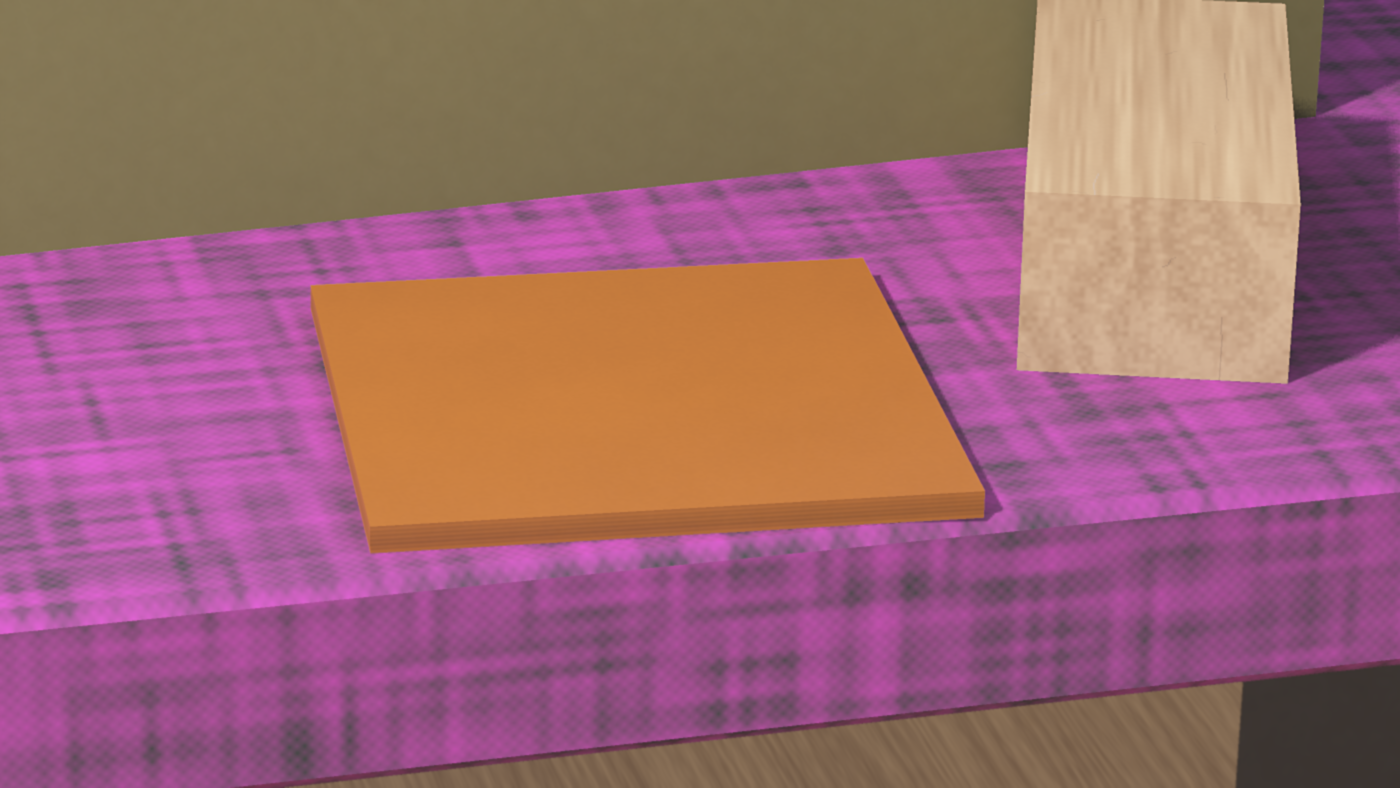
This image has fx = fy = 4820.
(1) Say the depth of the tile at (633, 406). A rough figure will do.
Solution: Around 26 inches
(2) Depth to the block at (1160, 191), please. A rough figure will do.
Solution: Around 27 inches
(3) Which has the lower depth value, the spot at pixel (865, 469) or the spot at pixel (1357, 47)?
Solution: The spot at pixel (865, 469)
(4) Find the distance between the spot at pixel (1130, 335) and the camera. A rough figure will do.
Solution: Around 27 inches
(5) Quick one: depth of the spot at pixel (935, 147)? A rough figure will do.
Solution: Around 30 inches
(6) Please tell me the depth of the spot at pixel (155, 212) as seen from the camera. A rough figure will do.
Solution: Around 29 inches
